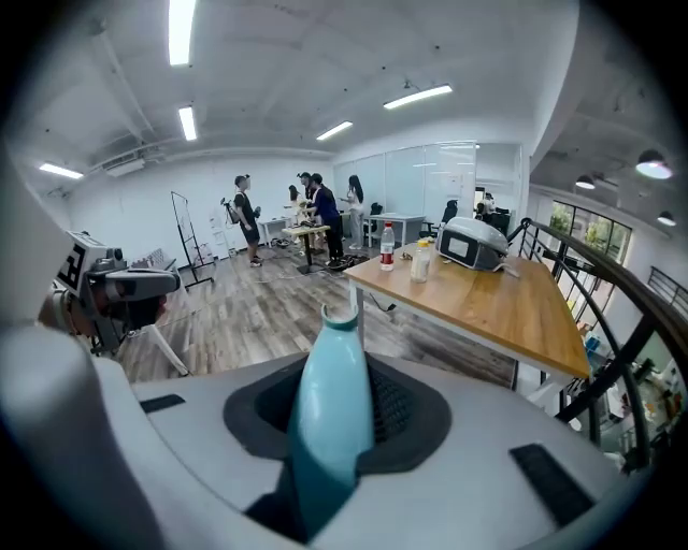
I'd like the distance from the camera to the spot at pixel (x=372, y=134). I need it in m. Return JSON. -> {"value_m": 3.72}
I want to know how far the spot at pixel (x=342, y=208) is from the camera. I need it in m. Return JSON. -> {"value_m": 5.46}
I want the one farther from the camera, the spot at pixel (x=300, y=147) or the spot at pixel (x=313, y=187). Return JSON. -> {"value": "spot at pixel (x=300, y=147)"}
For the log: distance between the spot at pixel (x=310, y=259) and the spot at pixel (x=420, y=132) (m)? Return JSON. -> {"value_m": 3.84}
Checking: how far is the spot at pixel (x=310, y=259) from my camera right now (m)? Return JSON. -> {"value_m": 2.80}
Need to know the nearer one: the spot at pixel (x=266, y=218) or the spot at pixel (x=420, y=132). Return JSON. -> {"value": "spot at pixel (x=420, y=132)"}
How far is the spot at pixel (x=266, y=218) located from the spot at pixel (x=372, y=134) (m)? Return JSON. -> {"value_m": 3.92}
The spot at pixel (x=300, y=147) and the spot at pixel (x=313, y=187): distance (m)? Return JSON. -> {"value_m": 3.09}
